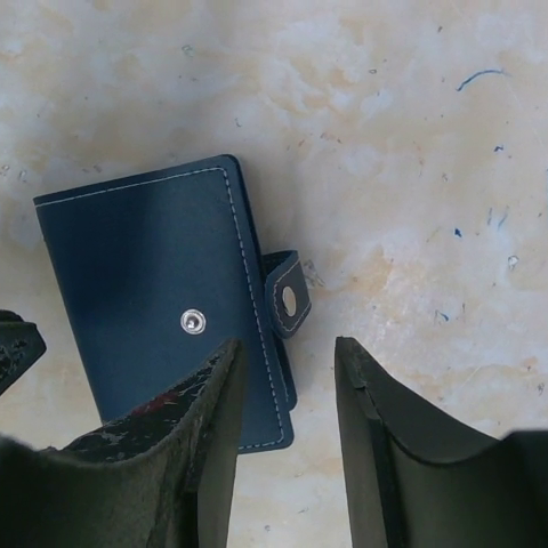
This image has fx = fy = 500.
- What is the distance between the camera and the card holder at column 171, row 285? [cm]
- 16.8 centimetres
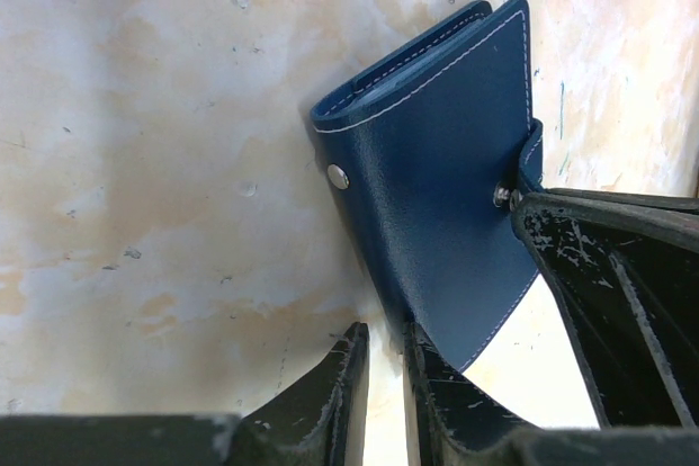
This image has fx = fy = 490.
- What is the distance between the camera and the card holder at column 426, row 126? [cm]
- 12.4 centimetres
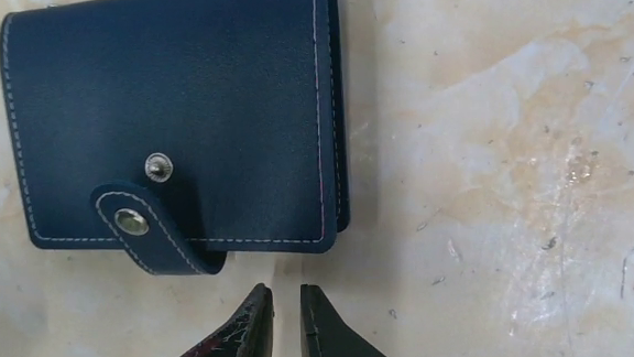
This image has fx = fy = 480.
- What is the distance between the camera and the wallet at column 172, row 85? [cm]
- 13.5 centimetres
